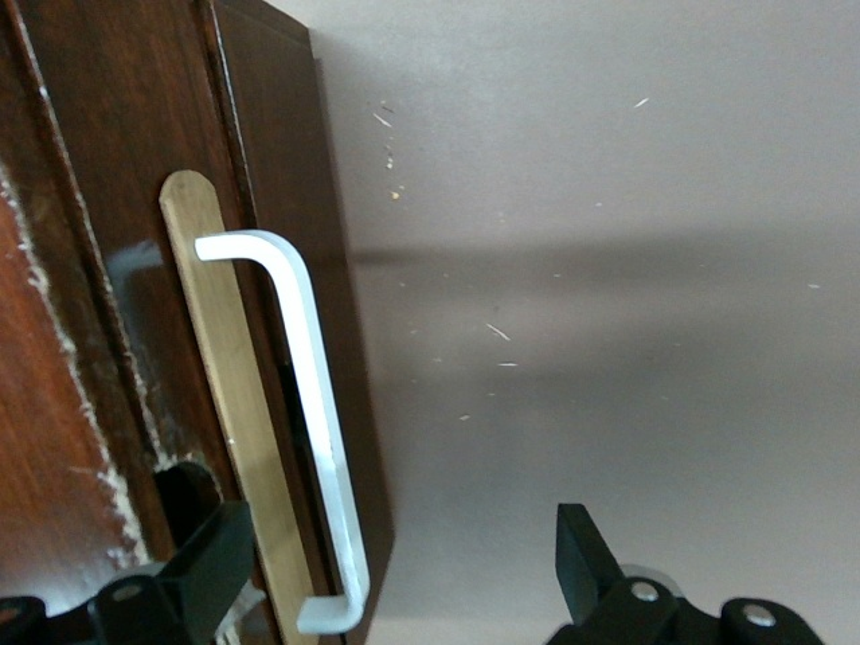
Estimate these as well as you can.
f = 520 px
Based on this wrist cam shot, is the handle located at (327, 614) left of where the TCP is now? yes
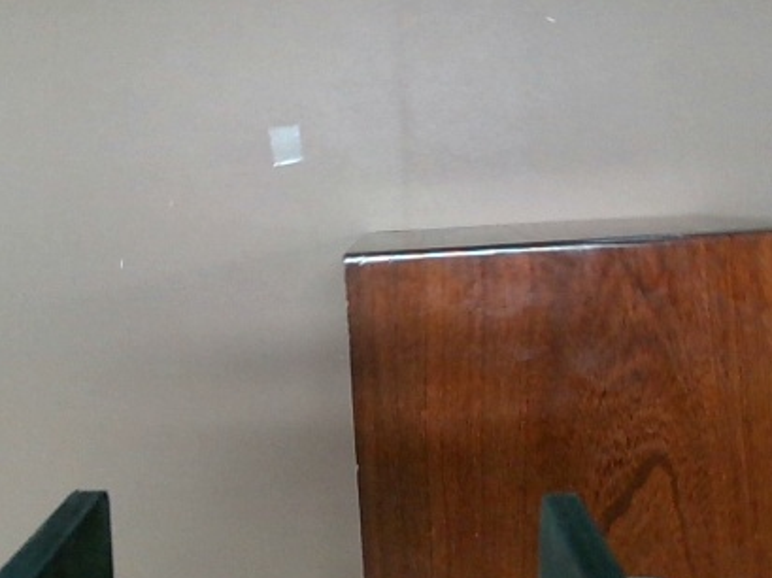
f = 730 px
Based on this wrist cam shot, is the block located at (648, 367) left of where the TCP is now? no
